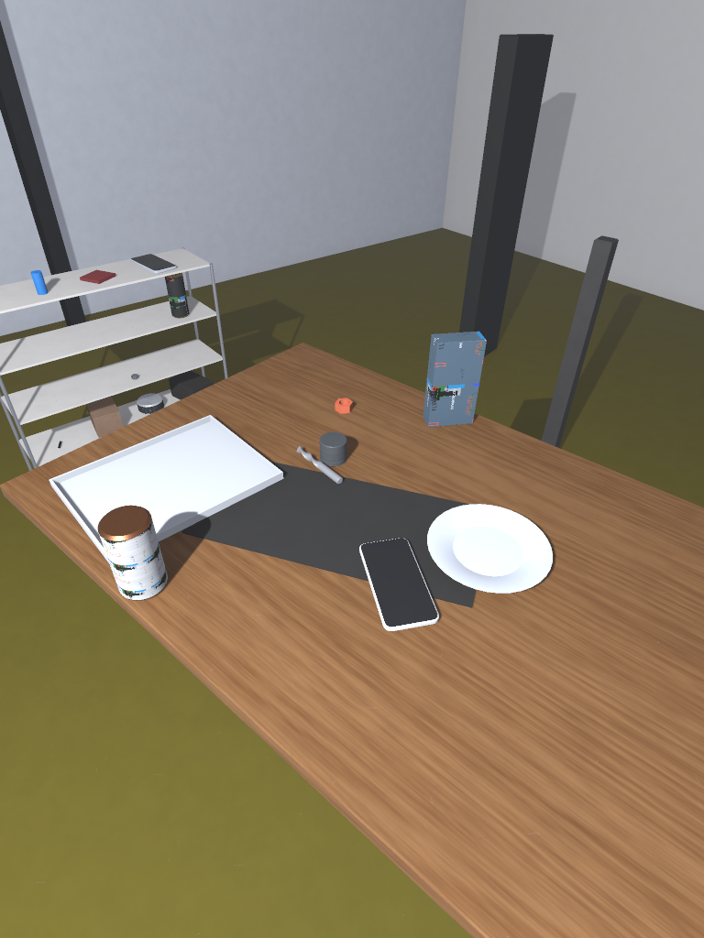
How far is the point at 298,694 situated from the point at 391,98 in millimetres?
4297

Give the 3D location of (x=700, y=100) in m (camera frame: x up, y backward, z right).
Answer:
(1.996, -3.128, 1.886)

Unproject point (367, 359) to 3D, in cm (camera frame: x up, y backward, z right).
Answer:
(56.0, -295.4, 7.7)

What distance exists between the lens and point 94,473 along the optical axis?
100.1 cm

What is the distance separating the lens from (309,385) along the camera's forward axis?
1.261m

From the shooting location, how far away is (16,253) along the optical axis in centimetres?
297.6

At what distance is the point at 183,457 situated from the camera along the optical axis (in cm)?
104.0

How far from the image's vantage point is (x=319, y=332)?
10.485 ft

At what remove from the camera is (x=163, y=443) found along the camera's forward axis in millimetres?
1072

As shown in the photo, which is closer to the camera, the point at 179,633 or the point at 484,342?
the point at 179,633

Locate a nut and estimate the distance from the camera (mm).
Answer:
(344, 406), 1162 mm

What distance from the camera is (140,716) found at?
1436 mm

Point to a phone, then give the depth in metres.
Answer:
[398,584], 0.806 metres

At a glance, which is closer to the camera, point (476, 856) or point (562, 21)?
point (476, 856)

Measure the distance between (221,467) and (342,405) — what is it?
28.6cm

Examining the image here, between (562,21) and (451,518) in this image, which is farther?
(562,21)

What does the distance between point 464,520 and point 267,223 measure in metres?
3.427

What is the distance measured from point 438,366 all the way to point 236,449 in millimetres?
400

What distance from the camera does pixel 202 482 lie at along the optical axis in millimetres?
985
